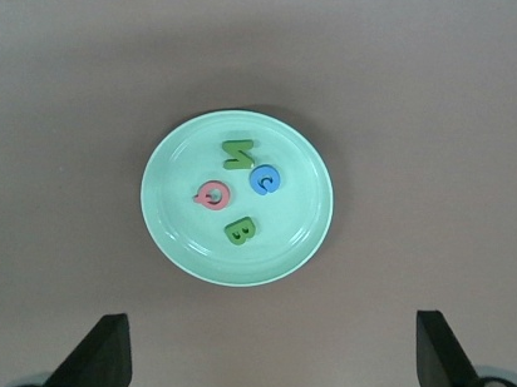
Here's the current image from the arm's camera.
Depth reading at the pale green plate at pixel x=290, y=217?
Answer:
53.1 centimetres
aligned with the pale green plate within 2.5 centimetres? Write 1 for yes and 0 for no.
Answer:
0
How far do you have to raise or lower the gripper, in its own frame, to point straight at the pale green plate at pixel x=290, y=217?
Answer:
down: 6.2 centimetres
